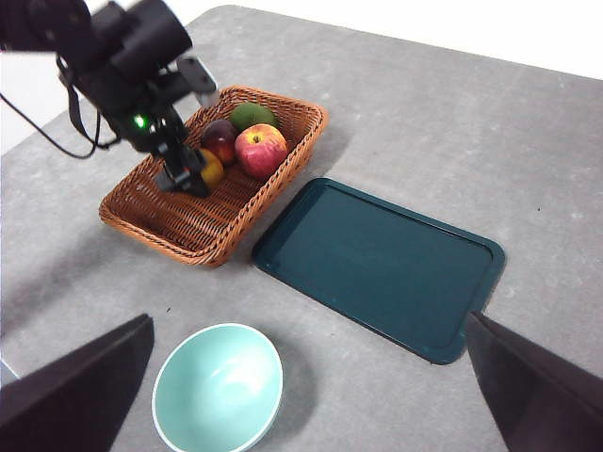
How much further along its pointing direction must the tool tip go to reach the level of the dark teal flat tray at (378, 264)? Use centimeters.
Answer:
Around 34.2 cm to go.
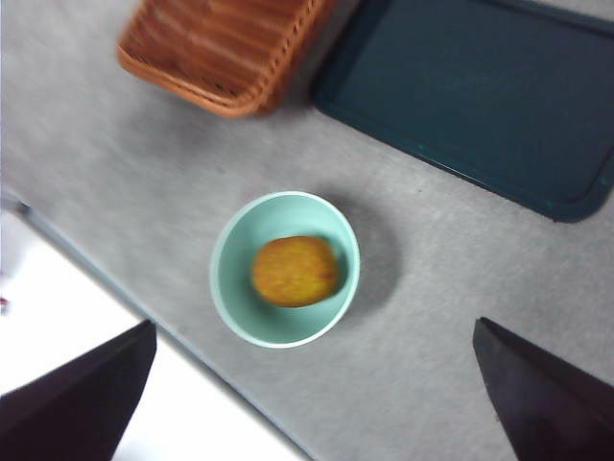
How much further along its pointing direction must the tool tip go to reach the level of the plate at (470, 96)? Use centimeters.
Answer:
Around 27.9 cm to go.
